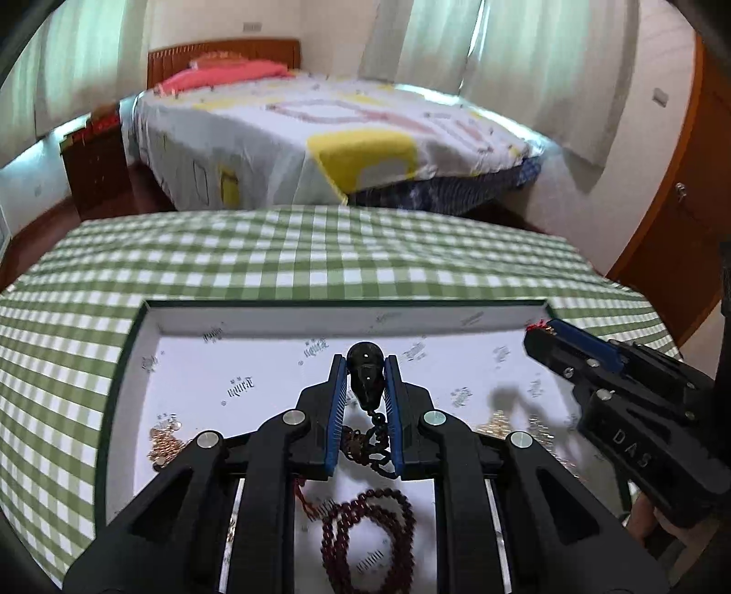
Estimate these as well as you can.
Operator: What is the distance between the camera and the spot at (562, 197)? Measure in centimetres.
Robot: 122.5
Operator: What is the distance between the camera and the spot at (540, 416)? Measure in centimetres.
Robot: 17.5
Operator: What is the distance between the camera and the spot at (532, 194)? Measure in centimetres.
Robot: 134.5
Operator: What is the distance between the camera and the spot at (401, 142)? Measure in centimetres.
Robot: 41.6
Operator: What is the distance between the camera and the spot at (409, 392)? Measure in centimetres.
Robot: 9.1
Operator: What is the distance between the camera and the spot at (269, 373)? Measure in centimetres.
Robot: 17.4
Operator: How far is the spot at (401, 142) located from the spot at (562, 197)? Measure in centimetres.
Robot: 134.7
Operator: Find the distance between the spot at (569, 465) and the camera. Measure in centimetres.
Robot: 14.5
